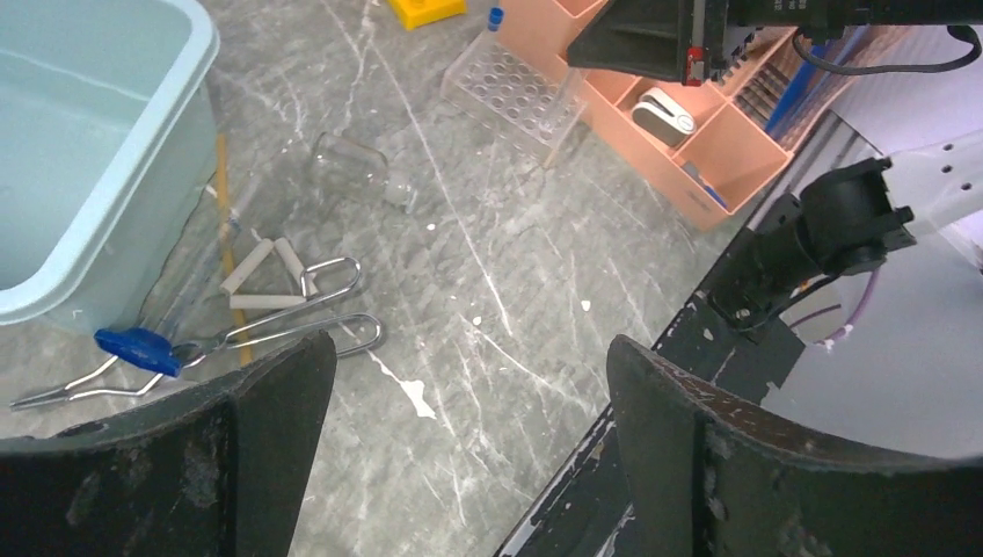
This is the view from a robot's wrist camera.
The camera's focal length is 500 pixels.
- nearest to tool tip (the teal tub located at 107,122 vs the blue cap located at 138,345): the blue cap
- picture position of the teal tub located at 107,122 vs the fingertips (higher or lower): higher
